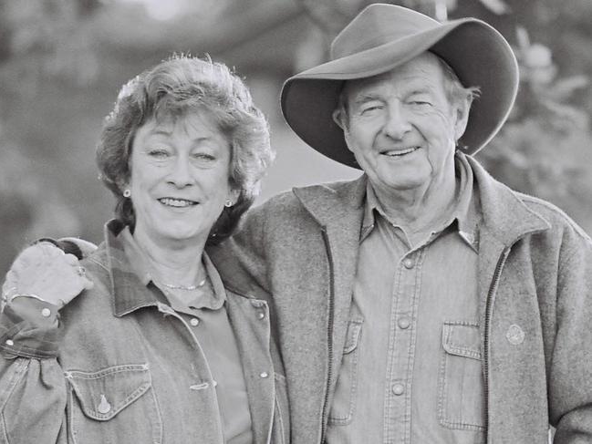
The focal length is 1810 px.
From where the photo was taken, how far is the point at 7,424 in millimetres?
4189

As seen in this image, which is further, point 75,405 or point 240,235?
point 240,235

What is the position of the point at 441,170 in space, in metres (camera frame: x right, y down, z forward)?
(0.42, -0.15, 5.20)

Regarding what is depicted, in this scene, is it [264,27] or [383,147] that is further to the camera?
[264,27]

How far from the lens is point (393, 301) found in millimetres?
5051

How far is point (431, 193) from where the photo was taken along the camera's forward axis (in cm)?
526

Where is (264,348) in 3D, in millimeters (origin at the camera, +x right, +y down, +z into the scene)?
(-90, 358, 5106)

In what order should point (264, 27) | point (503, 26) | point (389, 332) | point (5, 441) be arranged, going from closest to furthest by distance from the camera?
point (5, 441)
point (389, 332)
point (503, 26)
point (264, 27)

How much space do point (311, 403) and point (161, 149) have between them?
0.81 m

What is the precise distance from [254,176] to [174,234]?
55cm

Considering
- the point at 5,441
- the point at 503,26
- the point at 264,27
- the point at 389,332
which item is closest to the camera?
the point at 5,441

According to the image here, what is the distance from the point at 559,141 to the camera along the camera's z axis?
683cm

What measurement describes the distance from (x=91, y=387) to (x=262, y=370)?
2.19 feet

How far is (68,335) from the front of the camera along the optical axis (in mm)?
4497

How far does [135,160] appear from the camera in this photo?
16.6 ft

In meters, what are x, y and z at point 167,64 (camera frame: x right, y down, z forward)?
(-0.37, -0.45, 5.14)

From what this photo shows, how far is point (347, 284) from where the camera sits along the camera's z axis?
511cm

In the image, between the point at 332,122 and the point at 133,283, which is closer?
the point at 133,283

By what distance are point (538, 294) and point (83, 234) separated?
177 inches

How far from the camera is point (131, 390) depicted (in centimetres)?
453

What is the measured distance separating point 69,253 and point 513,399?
49.6 inches

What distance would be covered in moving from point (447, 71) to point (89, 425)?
5.28 feet

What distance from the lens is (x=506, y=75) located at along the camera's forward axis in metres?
5.41
